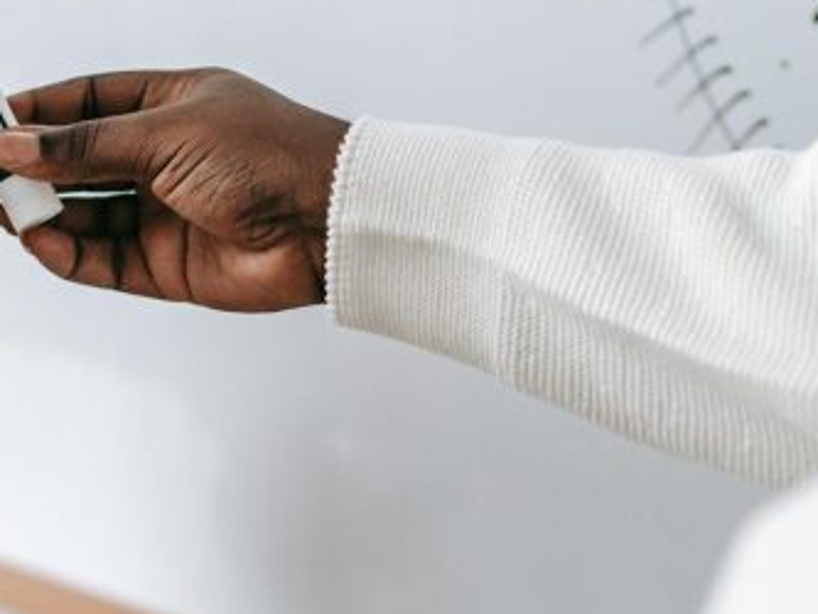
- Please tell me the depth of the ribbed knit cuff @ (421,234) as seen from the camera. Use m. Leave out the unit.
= 1.155
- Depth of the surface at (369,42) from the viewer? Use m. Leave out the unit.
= 1.360
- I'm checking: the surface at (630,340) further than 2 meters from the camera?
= No.
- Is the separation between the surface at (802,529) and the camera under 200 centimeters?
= Yes.
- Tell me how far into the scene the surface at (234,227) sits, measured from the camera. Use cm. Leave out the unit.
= 121.5
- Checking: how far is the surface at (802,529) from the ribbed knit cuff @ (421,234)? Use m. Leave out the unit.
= 0.322
